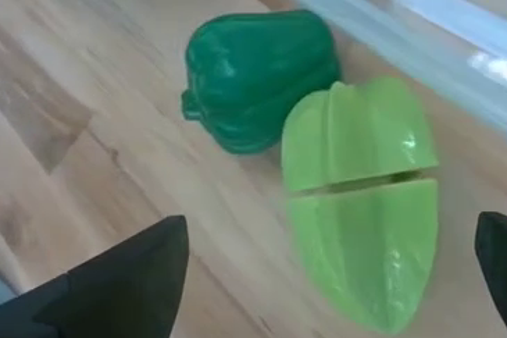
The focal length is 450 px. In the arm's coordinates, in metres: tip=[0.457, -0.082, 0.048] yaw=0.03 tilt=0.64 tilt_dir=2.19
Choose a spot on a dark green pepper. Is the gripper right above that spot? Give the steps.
Dark green pepper: at (263, 60)
Spot straight below the gripper: (360, 228)
Offset right in the picture ≈ -0.031 m
Offset up in the picture ≈ 0.054 m
Picture right, in the arm's axes = (cos(yaw), sin(yaw)) = (cos(0.03), sin(0.03)) = (1.000, 0.030)
Picture up, in the arm's axes = (-sin(yaw), cos(yaw)) = (-0.030, 1.000)
Move = offset right * picture right + offset up * picture up = -0.031 * (1.000, 0.030) + 0.054 * (-0.030, 1.000) = (-0.033, 0.053) m
Target = tip + move = (0.457, -0.082) + (-0.033, 0.053) = (0.424, -0.029) m
Distance to move = sqrt((-0.033)^2 + 0.053^2) = 0.062 m
Lined up (within 0.02 m)? 0.062 >= 0.02, so no
